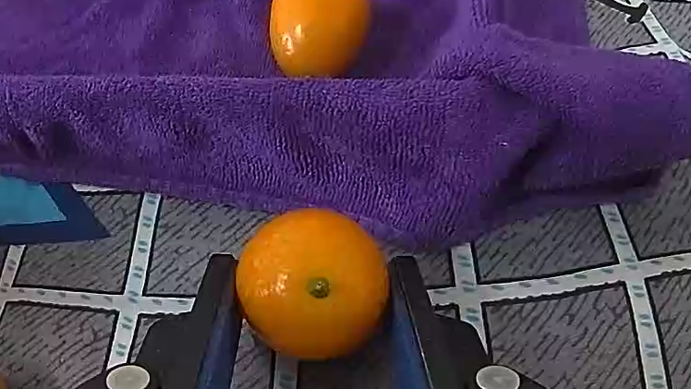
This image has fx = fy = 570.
**open gripper how much for the smaller round orange citrus seen at column 313, row 275?**
2.9 centimetres

**Tell me the distance from the viewpoint to the smaller round orange citrus seen at column 313, row 275.**
10.0 centimetres

